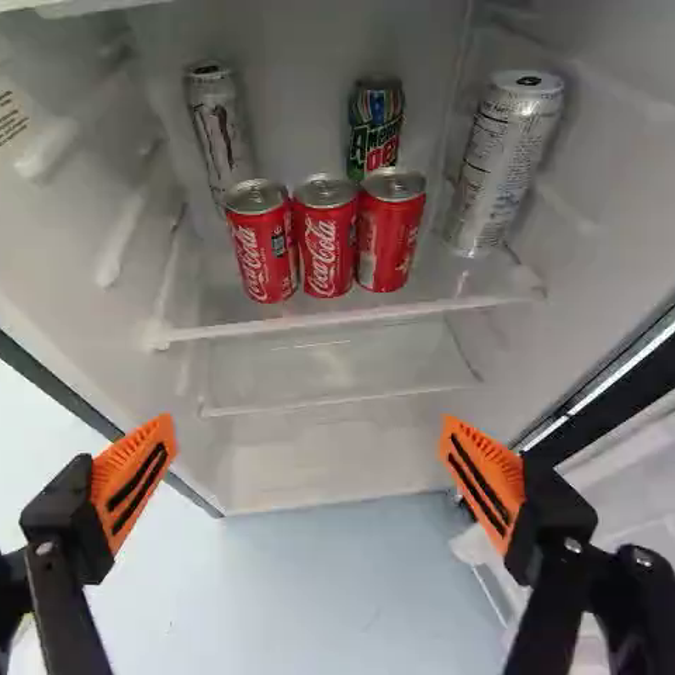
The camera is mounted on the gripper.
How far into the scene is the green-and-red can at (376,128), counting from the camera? 15.3 in.
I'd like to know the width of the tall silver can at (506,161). 2.5 in.
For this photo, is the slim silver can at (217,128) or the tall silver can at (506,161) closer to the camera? The tall silver can.
